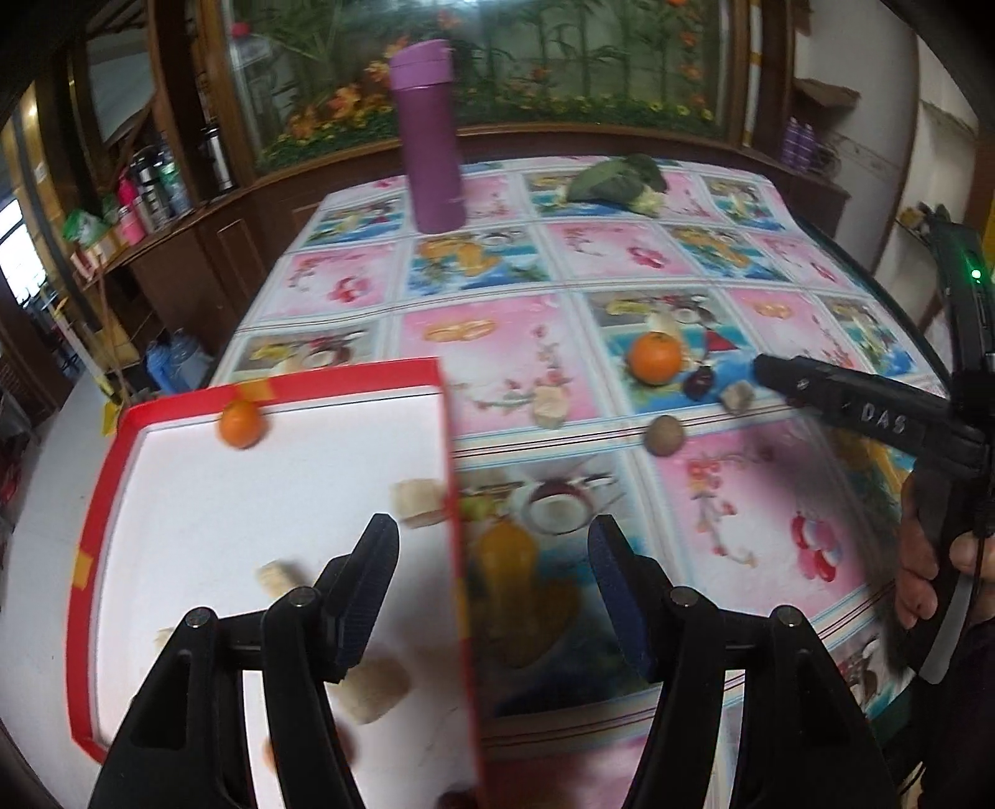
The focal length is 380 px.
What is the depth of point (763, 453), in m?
0.195
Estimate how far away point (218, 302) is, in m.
1.157
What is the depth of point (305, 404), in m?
0.228
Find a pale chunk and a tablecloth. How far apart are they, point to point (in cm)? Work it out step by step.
Pale chunk: at (418, 501), depth ≈ 16.8 cm
Tablecloth: at (716, 498), depth ≈ 18.2 cm
Gap across the image ≈ 15.6 cm
Depth gap = 18.2 − 16.8 = 1.4 cm
Distance = √(gap across the image² + depth gap²) = √(15.6² + 1.4²) = 15.7 cm
